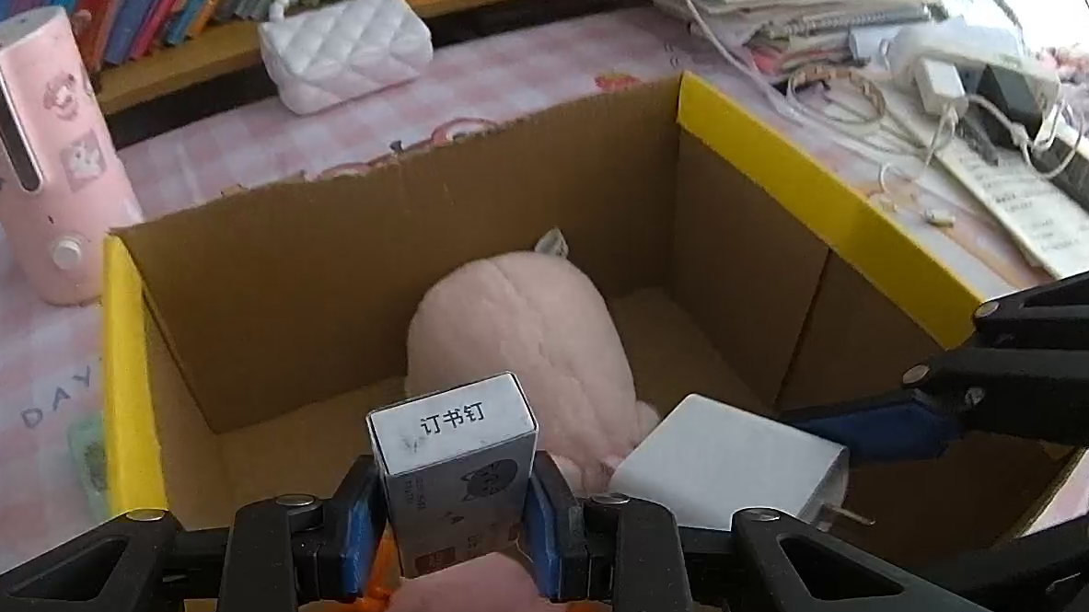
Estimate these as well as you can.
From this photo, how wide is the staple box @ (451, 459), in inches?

Around 1.1 in, I'd say.

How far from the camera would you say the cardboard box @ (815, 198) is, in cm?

Around 21.8 cm.

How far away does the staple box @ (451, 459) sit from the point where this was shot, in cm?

11.7 cm.

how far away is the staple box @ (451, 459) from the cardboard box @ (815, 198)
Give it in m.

It's about 0.175 m.

